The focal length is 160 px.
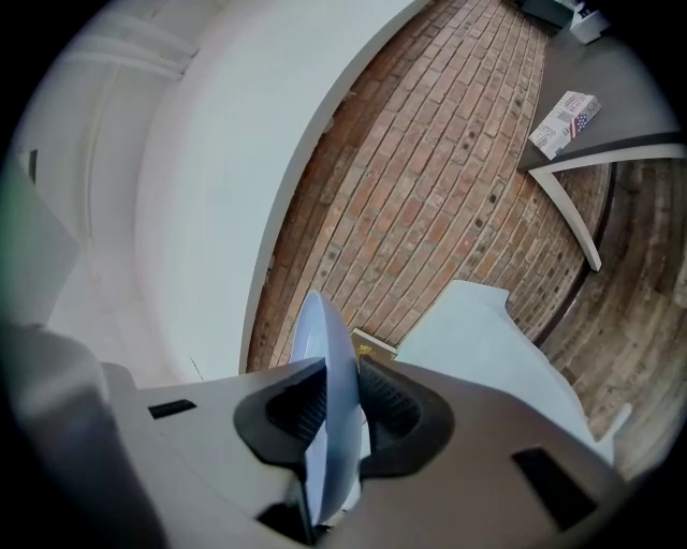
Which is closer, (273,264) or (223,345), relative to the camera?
(273,264)

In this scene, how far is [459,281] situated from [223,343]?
48.43 inches

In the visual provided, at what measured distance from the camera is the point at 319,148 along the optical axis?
1.674ft

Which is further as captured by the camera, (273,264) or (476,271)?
(273,264)

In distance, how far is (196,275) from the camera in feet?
2.177

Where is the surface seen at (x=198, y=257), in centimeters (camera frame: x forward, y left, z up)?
(62.5, 71.3, 8.6)

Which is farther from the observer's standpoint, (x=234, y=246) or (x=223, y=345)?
(x=223, y=345)

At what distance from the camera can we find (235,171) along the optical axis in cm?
45.8

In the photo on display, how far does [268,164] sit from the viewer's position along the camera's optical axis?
1.413 feet

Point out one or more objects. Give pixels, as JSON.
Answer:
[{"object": "plate", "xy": [342, 402]}]

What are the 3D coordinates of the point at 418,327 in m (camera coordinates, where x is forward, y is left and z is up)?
(0.619, -0.295, -0.213)

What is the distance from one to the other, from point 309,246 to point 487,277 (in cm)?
71.5

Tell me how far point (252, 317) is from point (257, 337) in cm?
22.8

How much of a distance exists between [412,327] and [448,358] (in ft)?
0.892

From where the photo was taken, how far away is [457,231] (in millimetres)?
497

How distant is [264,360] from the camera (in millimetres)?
964

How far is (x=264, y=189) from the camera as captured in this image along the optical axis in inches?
18.10

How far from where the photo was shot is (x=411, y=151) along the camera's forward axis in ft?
1.484
